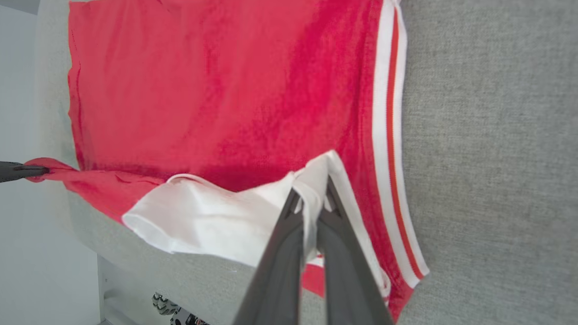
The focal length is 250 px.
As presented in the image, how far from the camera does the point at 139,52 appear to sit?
0.246 meters

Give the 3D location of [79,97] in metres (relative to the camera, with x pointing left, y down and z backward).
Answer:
(0.259, -0.080, -0.318)

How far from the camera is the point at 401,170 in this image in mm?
137

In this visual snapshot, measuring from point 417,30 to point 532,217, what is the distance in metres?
0.108

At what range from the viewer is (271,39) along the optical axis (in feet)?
0.550

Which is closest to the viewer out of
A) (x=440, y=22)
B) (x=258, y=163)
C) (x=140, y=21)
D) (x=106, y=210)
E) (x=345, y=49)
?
(x=440, y=22)

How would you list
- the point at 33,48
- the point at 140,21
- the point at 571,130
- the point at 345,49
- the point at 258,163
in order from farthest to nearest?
the point at 33,48
the point at 140,21
the point at 258,163
the point at 345,49
the point at 571,130

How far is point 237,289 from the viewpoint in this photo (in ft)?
0.703

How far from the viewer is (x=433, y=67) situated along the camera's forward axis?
0.414 ft

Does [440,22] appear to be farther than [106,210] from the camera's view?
No

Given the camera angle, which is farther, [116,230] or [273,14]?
[116,230]

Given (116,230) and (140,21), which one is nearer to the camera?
(140,21)

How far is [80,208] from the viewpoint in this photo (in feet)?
1.190

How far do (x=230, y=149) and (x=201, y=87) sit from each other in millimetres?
56

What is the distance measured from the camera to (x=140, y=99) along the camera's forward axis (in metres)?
0.250

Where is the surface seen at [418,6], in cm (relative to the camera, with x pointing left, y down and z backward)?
(-6.9, -8.3, -12.8)

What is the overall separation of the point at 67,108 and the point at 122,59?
0.476 feet

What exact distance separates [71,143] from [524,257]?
1.522 feet

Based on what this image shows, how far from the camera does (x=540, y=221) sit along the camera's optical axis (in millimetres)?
110

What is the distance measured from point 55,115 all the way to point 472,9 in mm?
479

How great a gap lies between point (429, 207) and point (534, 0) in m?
0.110

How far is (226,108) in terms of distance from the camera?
0.638ft

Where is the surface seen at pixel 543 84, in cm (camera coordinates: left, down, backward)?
(-11.6, -3.6, -10.5)
